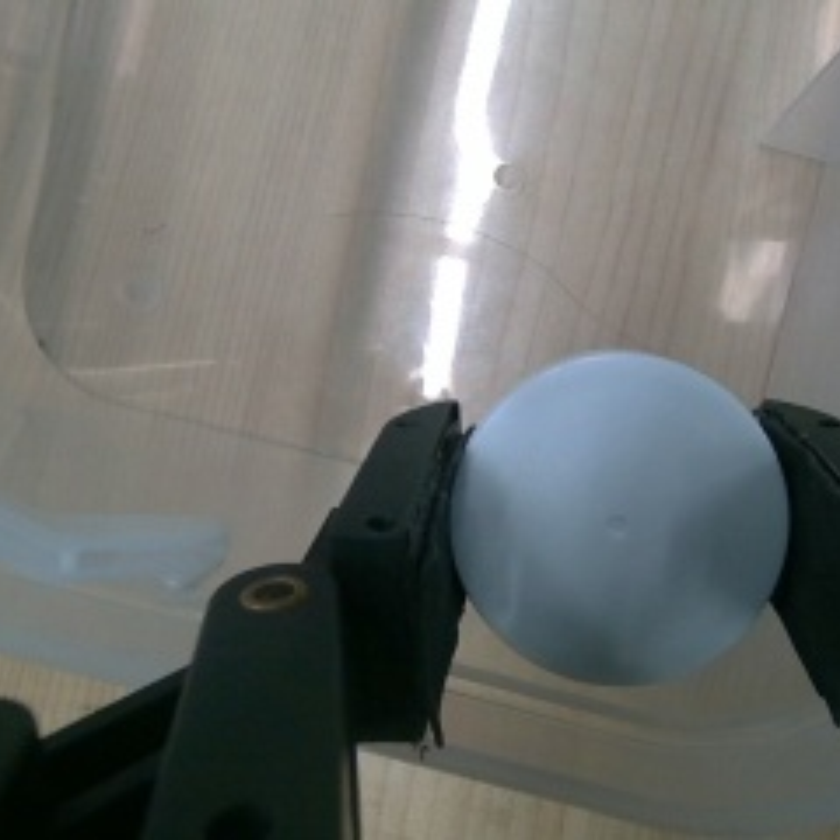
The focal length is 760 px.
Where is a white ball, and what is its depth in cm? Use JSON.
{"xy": [621, 502], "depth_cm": 8.0}
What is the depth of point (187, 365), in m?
0.179
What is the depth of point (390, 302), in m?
0.176
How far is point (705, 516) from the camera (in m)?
0.081
